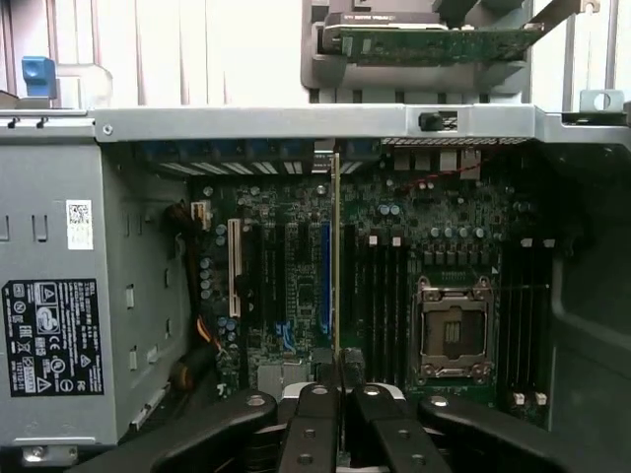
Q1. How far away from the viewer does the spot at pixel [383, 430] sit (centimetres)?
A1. approximately 8.5 cm

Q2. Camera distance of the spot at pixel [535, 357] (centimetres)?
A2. approximately 36.0 cm

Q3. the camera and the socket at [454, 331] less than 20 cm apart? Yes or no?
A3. no

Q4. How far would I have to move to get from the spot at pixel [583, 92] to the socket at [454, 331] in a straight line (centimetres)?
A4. approximately 22.1 cm

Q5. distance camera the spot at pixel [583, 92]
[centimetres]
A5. approximately 21.3 cm

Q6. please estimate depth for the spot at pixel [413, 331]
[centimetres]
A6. approximately 35.6 cm

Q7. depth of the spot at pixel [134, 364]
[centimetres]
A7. approximately 23.5 cm

